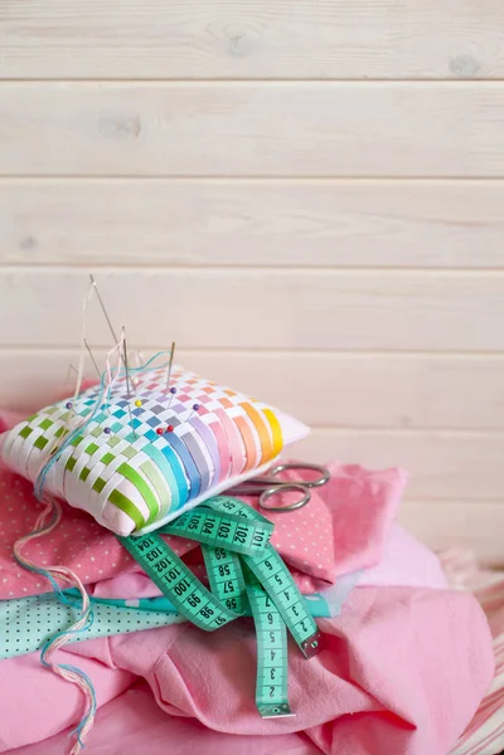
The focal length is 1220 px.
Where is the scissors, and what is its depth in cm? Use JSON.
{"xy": [282, 486], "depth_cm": 61.6}
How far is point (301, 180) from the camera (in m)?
0.656
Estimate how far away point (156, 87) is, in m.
0.642
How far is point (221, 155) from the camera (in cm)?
65.1
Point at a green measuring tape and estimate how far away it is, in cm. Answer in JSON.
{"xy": [234, 587], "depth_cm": 57.2}
